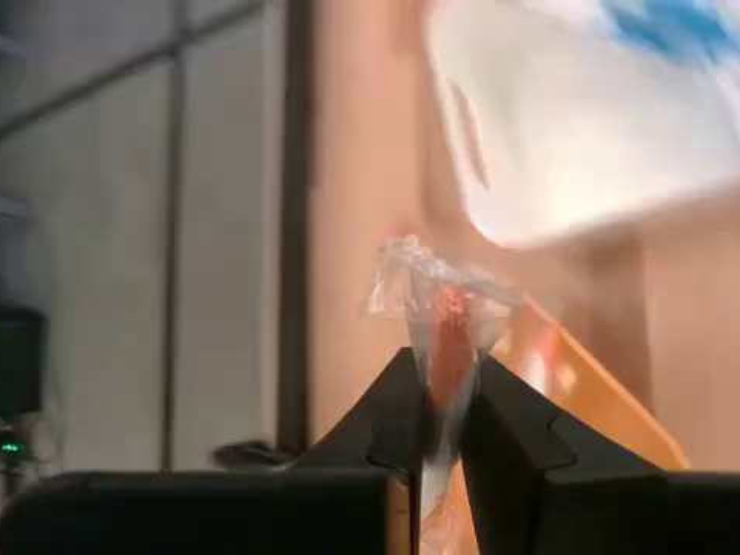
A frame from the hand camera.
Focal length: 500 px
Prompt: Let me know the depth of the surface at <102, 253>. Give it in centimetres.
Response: 219.7 centimetres.

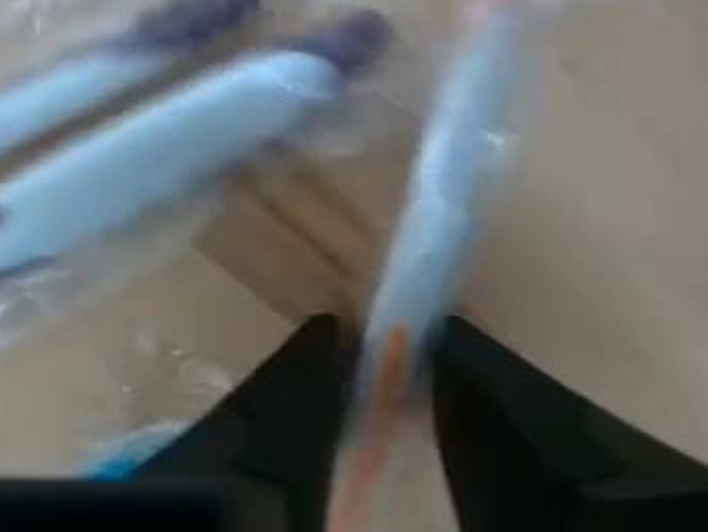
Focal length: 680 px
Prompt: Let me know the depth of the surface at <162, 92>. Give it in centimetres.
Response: 8.8 centimetres.

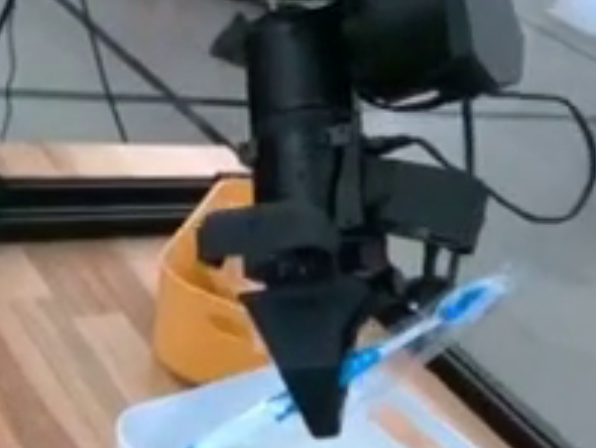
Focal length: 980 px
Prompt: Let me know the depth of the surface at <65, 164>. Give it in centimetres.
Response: 91.0 centimetres.

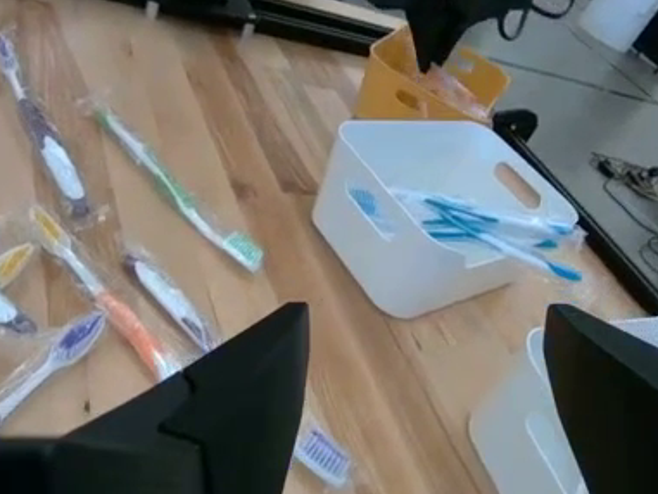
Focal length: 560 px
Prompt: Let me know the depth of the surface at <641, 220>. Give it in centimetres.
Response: 298.9 centimetres.

